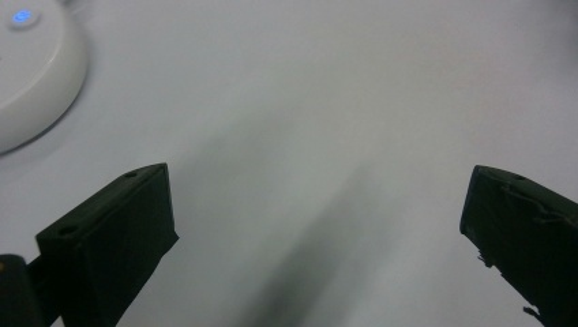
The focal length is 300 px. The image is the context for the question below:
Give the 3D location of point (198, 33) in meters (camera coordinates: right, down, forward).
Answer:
(-0.064, -0.092, 0.208)

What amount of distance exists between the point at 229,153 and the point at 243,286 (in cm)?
7.3

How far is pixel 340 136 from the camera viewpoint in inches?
7.27

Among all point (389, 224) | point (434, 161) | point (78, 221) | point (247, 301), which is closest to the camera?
point (78, 221)

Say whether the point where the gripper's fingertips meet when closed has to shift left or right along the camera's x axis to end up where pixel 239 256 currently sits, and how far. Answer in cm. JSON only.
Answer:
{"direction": "left", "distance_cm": 3.5}

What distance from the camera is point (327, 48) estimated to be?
0.21 m

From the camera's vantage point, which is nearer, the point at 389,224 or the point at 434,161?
the point at 389,224

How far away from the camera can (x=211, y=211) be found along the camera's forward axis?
0.16m

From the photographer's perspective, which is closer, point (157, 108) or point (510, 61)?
point (157, 108)

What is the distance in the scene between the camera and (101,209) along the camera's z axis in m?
0.07

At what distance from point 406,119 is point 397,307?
115 millimetres

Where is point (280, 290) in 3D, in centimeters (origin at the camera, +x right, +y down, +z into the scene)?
(-0.4, 6.2, 14.4)

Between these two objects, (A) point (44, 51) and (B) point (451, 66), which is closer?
(A) point (44, 51)

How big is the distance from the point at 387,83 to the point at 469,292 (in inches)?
5.39

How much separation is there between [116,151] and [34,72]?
0.05 m

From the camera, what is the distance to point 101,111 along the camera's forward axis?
174 mm

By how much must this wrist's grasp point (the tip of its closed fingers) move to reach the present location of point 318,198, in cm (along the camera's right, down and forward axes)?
(0.7, 1.2, 5.3)

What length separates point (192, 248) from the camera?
5.82 inches

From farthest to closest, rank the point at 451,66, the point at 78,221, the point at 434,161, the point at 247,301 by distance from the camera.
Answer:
the point at 451,66 → the point at 434,161 → the point at 247,301 → the point at 78,221

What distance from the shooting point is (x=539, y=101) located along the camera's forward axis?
0.22 metres

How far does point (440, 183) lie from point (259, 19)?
0.17 m

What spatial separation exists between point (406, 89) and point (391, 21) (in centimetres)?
6.8

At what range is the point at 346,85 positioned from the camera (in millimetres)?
202

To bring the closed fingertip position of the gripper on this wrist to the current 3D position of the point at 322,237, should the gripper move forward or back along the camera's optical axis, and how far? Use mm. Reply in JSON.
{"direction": "forward", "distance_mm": 44}

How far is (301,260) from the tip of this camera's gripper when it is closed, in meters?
0.06

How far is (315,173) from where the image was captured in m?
0.17

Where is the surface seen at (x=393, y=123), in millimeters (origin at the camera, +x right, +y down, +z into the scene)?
(68, -27, 194)
